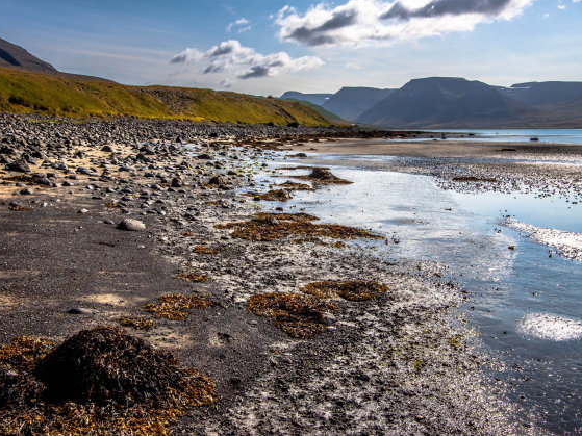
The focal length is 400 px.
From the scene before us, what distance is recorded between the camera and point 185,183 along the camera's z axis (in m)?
21.3

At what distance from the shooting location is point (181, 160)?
30856 millimetres

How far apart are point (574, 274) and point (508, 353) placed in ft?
16.8

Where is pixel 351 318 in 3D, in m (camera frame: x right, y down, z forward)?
(1.14, 1.90, 7.58)

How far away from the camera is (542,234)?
1381 centimetres

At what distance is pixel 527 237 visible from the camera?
13.5 meters

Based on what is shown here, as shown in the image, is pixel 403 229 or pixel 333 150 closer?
pixel 403 229

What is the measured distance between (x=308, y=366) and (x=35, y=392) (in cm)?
342

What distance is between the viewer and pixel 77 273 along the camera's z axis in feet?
28.9

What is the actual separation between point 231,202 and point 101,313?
1132cm

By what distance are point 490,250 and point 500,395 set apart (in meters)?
7.46

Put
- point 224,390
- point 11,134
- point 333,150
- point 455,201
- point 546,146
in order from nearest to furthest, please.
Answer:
point 224,390 → point 455,201 → point 11,134 → point 333,150 → point 546,146

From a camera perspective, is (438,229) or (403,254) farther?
(438,229)

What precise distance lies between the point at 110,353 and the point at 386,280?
6349mm

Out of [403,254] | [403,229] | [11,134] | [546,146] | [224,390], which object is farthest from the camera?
[546,146]

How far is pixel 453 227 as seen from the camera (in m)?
14.7

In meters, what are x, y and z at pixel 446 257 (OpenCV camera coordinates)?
(4.39, 1.12, 11.33)

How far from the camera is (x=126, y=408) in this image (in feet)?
15.7

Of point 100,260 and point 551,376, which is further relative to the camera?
point 100,260

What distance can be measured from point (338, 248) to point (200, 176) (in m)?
14.9

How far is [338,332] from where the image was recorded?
23.2 feet

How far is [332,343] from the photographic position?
667 centimetres

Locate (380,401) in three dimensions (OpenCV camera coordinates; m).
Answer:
(1.16, 2.38, 5.23)
